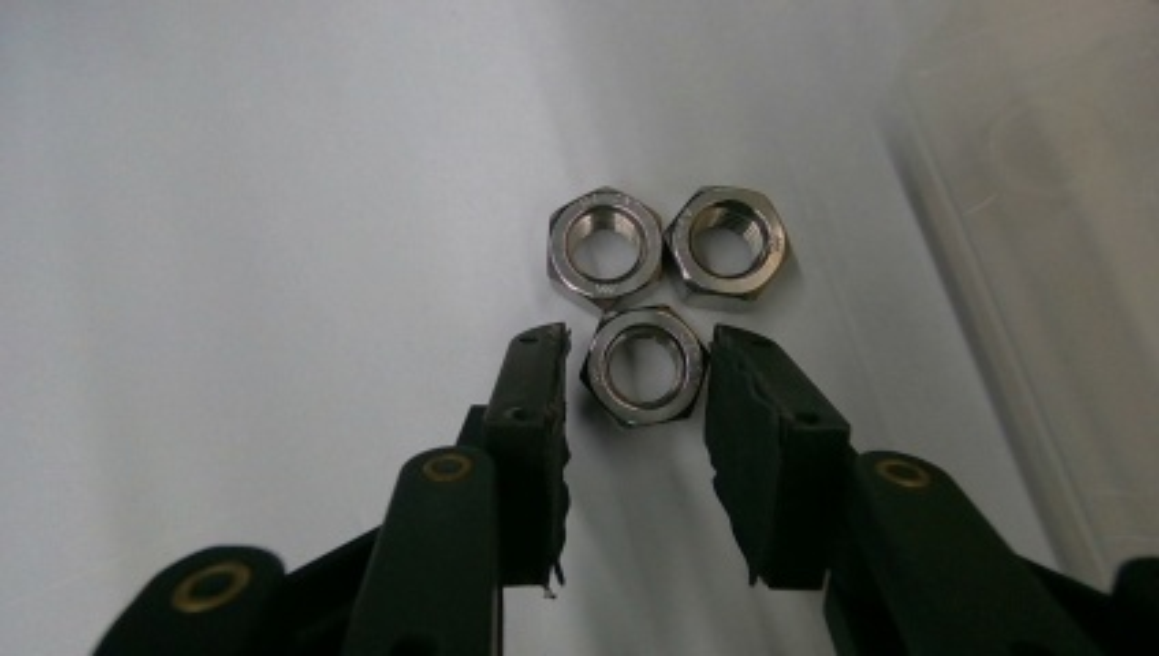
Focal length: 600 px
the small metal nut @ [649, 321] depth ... 0.112 m
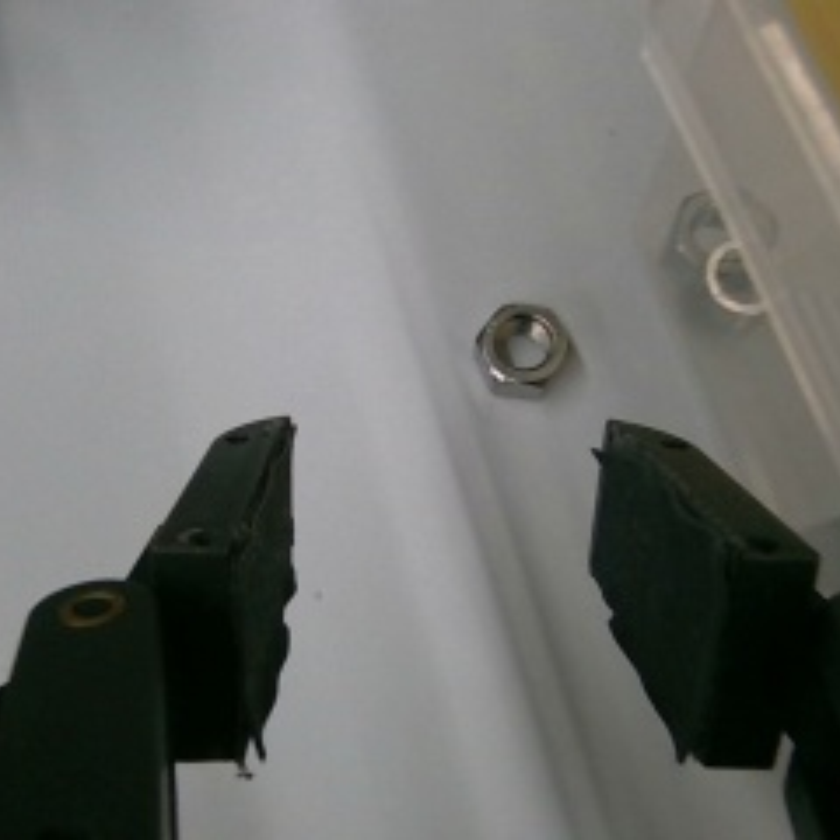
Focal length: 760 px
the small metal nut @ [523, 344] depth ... 0.197 m
